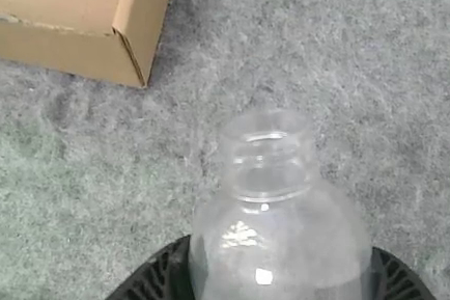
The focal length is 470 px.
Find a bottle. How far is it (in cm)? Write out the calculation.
Position in the image: (258, 285)
Opposite edges: (191, 269), (370, 269)
Size in pixels = 370 − 191 = 179 px
Actual size ≈ 4.8 cm
Depth = focal length × actual size ÷ size in pixels = 470 × 4.8 ÷ 179 = 12.6 cm
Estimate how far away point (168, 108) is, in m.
0.205
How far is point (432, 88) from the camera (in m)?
0.213
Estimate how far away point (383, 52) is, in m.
0.215
